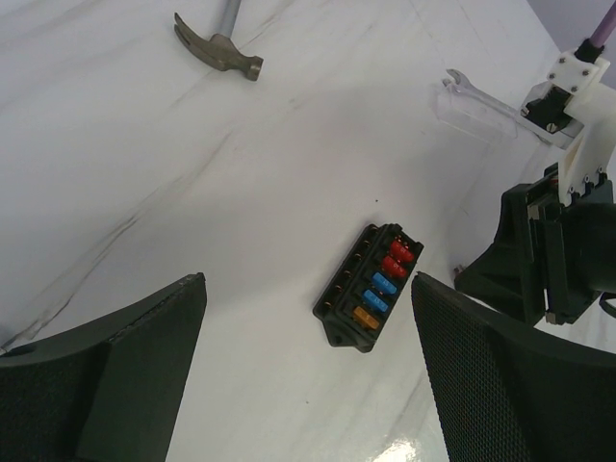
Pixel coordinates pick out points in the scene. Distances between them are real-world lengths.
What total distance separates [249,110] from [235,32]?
0.09 meters

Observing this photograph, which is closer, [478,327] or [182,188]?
[478,327]

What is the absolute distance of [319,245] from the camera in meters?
0.30

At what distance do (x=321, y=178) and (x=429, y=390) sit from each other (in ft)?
0.63

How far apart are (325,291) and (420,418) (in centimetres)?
11.9

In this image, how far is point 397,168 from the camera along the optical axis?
1.175 ft

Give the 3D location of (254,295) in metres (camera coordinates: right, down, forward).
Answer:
(-0.038, 0.045, 0.268)

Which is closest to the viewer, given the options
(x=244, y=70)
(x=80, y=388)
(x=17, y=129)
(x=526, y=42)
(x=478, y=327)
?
(x=80, y=388)

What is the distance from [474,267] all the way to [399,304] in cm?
6.7

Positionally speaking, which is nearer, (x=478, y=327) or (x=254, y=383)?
(x=478, y=327)

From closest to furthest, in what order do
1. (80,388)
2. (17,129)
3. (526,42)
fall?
(80,388) < (17,129) < (526,42)

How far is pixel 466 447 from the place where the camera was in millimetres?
100

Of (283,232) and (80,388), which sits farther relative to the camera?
(283,232)

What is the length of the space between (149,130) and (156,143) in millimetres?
12

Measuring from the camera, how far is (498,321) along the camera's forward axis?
95 millimetres

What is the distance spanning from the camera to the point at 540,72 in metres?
0.52

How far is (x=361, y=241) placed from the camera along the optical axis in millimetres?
307

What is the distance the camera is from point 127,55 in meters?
0.29

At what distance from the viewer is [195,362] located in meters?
0.24

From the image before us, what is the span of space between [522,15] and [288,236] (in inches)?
21.14

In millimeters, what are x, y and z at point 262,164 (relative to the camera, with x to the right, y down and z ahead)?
(-37, -56, 306)

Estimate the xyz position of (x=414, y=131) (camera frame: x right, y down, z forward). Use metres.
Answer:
(0.109, -0.104, 0.384)

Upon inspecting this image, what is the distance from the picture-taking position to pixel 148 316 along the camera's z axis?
10.6 centimetres
